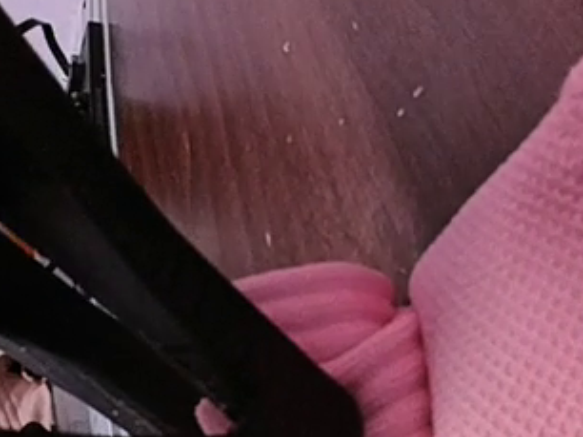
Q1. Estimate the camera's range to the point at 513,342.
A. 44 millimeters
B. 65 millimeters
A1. B

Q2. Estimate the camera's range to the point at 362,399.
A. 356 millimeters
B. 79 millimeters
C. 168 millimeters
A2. B

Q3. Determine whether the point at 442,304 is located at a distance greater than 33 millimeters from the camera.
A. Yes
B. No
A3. A

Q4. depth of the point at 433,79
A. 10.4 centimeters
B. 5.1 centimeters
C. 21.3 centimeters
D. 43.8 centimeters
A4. A

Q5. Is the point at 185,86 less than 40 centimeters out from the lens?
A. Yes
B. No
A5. A

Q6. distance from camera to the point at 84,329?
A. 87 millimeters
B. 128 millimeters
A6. A

